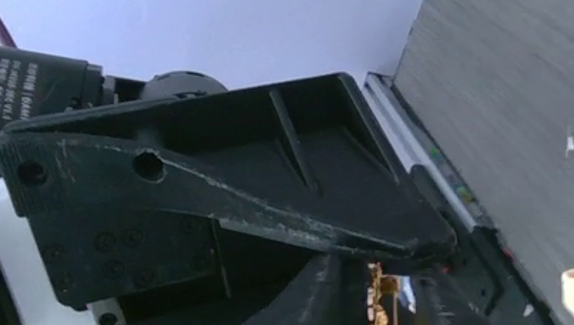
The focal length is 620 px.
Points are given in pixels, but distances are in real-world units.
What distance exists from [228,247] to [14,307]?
7.3 centimetres

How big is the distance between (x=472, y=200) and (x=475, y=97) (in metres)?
0.10

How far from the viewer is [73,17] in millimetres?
706

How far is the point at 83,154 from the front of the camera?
0.571 ft

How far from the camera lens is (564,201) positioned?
16.35 inches

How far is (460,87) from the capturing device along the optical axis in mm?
582

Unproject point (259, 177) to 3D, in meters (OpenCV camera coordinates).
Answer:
(-0.007, 0.004, 0.168)

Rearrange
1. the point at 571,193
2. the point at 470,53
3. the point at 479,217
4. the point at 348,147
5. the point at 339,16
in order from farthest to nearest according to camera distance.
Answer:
the point at 339,16, the point at 470,53, the point at 479,217, the point at 571,193, the point at 348,147

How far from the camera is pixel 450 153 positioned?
1.906 ft

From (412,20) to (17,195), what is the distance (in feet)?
2.00

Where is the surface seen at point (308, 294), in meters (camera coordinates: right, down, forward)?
(0.004, 0.025, 0.119)

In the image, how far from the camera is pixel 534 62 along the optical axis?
0.47 m

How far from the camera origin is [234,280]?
0.687 feet

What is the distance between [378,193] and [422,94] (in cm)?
52.4

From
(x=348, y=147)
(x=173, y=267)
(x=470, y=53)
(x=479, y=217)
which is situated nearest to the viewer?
(x=348, y=147)

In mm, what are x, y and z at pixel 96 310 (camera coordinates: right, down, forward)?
(-61, 48, 209)

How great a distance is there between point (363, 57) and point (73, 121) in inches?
24.55

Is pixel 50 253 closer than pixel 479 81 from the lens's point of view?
Yes

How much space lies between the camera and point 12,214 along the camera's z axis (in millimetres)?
208

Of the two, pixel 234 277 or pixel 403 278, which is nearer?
pixel 403 278

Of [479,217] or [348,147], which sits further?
[479,217]

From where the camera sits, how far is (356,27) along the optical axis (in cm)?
75.5
